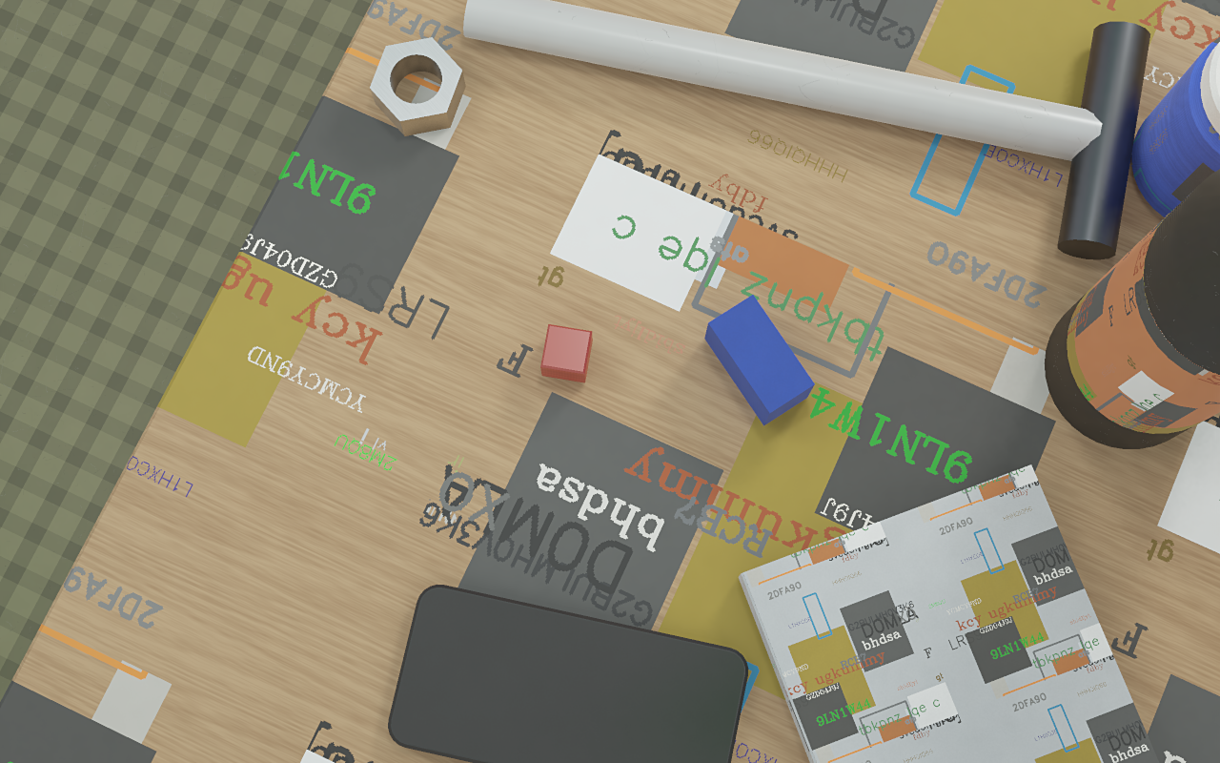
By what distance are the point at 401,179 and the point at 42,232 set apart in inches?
39.99

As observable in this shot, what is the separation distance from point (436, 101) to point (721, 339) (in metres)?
0.177

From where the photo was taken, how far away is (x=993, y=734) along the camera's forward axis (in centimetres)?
74.0

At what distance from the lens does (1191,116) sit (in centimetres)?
72.6

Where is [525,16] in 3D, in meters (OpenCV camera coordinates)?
(-0.040, -0.172, 0.801)

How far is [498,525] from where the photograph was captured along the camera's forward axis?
776 millimetres

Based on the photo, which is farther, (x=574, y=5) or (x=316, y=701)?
(x=574, y=5)

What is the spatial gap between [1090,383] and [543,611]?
26.0 cm

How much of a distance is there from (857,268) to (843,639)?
17.6 centimetres

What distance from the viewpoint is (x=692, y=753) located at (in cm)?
74.6

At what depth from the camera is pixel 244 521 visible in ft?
2.546

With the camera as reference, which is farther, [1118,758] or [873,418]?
[873,418]

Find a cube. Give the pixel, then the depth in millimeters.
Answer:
(566, 353), 772 millimeters

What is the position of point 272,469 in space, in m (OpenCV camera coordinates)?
(-0.156, 0.041, 0.781)

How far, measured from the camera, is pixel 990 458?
0.782 m

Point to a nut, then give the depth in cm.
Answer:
[407, 64], 81.1 cm

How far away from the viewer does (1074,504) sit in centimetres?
77.8

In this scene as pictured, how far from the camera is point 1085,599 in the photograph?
2.468ft
